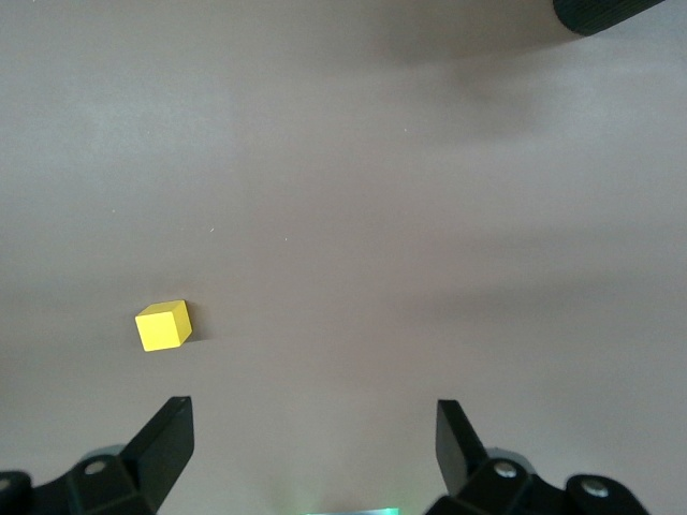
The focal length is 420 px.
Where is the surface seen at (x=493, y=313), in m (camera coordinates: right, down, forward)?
(0.209, 0.078, 0.589)

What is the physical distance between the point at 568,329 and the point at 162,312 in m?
0.560

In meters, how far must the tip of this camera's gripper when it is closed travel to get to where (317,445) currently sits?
0.523

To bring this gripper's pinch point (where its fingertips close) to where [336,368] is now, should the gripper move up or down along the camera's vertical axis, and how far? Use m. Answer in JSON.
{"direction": "down", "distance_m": 0.099}

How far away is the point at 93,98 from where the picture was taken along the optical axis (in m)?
0.514

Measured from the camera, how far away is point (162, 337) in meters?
0.531

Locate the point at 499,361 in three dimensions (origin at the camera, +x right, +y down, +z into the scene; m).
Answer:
(0.225, 0.149, 0.606)

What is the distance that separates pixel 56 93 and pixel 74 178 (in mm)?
104

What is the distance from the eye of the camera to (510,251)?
1.867ft

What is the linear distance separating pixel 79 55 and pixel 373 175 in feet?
1.274

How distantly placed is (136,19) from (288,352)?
1.529 ft

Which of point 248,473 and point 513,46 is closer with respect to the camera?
point 513,46

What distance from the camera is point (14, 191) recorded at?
53.8 cm

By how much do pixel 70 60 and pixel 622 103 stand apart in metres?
0.694

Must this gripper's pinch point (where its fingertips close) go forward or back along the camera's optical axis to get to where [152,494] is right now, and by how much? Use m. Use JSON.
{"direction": "back", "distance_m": 0.037}

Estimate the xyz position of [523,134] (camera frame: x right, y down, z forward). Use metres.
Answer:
(0.229, -0.161, 0.534)

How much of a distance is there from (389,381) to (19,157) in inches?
22.81

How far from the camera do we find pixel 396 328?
23.29 inches

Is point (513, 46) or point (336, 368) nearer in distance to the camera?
point (513, 46)

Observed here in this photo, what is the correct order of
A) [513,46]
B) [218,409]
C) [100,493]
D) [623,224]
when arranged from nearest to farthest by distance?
[100,493]
[513,46]
[623,224]
[218,409]

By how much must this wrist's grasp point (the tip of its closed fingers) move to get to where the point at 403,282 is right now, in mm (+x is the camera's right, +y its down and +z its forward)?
(89, -27, 412)

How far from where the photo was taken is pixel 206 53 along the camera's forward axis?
19.88 inches

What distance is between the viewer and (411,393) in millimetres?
616

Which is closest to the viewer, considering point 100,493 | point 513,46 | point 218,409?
point 100,493

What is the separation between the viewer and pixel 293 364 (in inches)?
23.68

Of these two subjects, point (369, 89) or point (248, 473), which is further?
point (248, 473)

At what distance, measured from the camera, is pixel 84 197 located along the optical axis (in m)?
0.541
